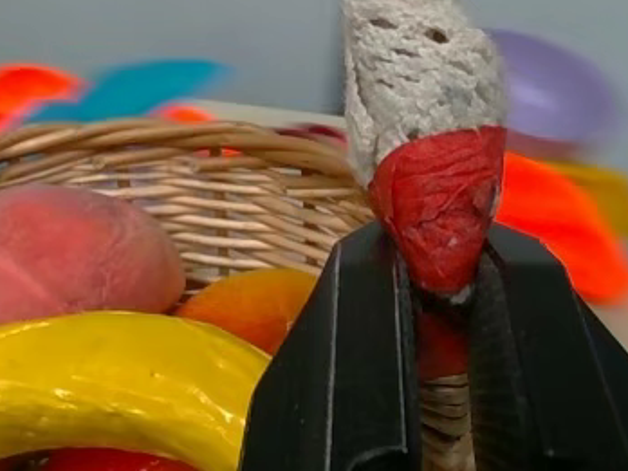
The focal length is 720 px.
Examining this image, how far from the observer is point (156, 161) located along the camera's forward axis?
0.256 m

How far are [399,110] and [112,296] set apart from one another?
0.479 feet

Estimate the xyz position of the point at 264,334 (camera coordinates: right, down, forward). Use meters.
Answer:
(-0.013, 0.027, 0.197)

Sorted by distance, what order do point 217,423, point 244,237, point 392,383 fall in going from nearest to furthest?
point 392,383 → point 217,423 → point 244,237

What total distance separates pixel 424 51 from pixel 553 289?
0.030 metres

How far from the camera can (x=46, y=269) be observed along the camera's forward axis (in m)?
0.199

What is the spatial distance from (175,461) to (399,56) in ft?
0.360

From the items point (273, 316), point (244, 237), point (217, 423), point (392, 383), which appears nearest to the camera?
point (392, 383)

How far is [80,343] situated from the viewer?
16.3cm

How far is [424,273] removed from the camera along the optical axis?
80 mm

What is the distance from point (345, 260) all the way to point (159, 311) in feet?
0.511

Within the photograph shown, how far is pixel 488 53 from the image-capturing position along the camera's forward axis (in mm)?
81

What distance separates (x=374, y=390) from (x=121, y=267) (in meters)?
0.159

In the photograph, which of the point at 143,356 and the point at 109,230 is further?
the point at 109,230

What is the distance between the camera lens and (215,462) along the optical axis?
14.8cm

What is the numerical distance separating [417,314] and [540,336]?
1.8 cm

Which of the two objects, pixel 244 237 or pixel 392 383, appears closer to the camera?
pixel 392 383

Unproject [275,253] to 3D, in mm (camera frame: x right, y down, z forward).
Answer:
(-13, 6, 256)

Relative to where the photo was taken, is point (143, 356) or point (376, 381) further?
point (143, 356)

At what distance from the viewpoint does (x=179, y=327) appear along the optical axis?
0.166 m

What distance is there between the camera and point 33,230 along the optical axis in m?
0.205

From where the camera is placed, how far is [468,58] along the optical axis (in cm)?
8.0

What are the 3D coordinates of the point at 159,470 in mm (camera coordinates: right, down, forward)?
(-33, 51, 158)
